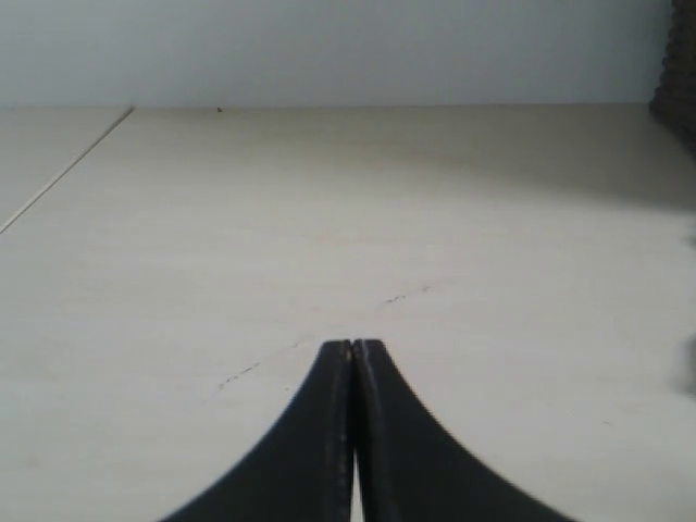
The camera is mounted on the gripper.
From the lens, point <15, 334> is about 37cm away.
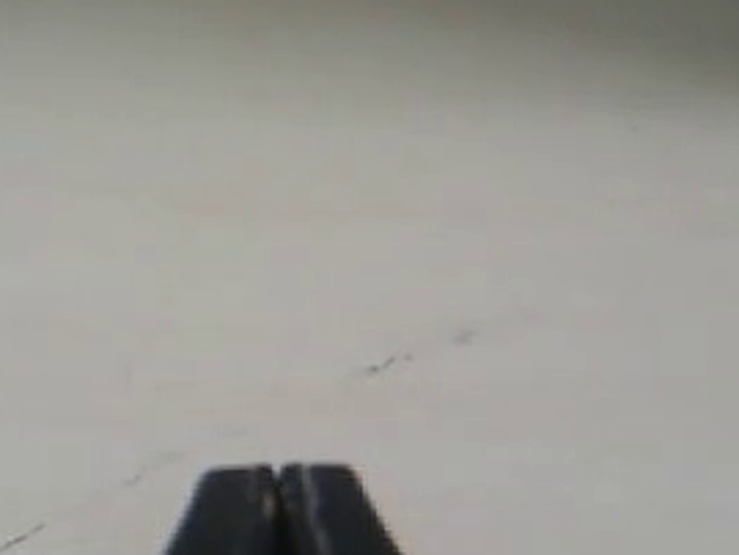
From the lens, point <48, 50> is about 52cm away.
